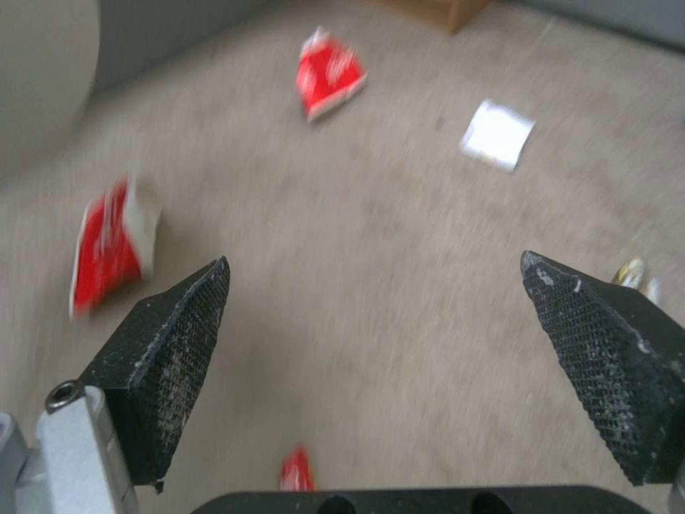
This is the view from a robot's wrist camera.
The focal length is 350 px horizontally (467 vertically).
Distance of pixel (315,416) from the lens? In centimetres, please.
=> 32.3 centimetres or so.
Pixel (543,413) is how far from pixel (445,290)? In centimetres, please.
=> Somewhere around 13.3 centimetres.
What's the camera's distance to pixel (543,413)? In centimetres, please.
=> That's 32.8 centimetres.
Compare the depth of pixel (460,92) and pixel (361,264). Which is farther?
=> Pixel (460,92) sits farther back.
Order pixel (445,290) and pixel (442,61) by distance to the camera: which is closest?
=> Pixel (445,290), I think.
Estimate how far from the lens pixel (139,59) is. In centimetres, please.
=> Roughly 61.4 centimetres from the viewpoint.
